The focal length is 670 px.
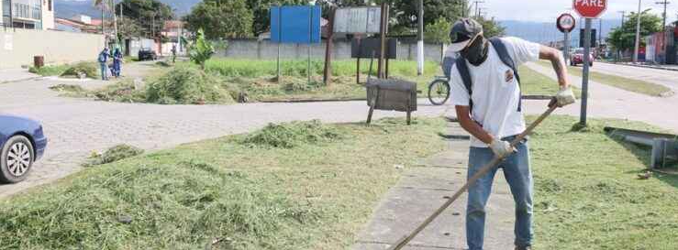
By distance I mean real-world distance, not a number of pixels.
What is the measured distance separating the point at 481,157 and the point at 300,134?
563cm

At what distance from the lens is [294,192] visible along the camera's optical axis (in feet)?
20.5

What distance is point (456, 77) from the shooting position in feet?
13.6

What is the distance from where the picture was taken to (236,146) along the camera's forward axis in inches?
362

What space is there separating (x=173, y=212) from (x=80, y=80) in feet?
80.5

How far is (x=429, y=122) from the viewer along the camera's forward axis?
40.8ft

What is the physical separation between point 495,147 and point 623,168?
4253mm

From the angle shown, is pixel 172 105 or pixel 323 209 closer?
pixel 323 209

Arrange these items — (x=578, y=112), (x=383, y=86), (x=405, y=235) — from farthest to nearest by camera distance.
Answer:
(x=578, y=112)
(x=383, y=86)
(x=405, y=235)

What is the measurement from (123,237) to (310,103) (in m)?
13.9

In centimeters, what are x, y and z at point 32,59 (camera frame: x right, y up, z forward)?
(-1945, 413, 4245)

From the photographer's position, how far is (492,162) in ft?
13.3

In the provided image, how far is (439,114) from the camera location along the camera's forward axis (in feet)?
48.7

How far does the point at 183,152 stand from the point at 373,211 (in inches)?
148

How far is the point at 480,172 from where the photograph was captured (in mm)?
4112

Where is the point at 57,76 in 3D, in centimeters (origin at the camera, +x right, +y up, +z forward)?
(-1270, 219, 3017)

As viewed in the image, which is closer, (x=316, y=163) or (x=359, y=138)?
(x=316, y=163)

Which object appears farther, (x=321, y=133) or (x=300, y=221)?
(x=321, y=133)

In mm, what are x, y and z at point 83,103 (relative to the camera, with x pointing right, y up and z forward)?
(-6657, 575, 17464)

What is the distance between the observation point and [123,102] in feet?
59.0

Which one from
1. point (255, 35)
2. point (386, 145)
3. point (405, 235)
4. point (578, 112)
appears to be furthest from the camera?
point (255, 35)

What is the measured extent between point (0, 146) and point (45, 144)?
0.91m

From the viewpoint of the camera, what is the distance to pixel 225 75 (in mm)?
29344
